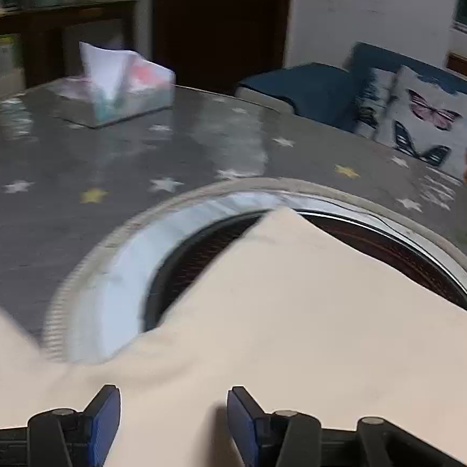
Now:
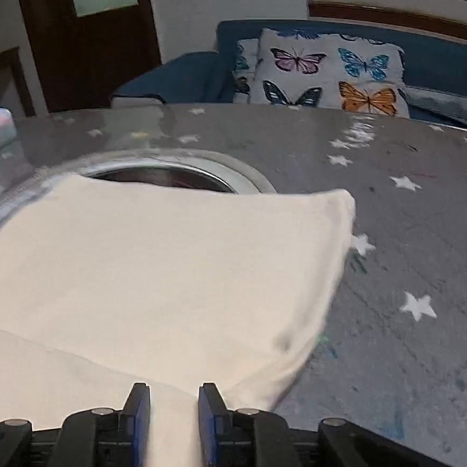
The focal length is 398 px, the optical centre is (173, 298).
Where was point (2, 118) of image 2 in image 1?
[163, 78]
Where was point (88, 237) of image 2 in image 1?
[347, 340]
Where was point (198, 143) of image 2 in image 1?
[421, 216]
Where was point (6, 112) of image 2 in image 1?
[166, 72]
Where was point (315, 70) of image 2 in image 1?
[448, 128]
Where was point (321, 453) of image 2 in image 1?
on the gripper
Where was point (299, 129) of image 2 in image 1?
out of view
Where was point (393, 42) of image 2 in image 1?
out of view
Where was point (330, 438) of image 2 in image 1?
on the gripper
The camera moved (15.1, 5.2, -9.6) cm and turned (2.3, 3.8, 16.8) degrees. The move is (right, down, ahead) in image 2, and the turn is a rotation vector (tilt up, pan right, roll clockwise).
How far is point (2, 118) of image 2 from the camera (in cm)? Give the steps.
Match in image 1: (163, 78)
Lens distortion: too large to triangulate
Depth by eye ≈ 53.3 cm
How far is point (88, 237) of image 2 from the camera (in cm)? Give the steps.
Match in image 1: (347, 340)
Lens distortion: too large to triangulate
Depth by eye ≈ 30.1 cm
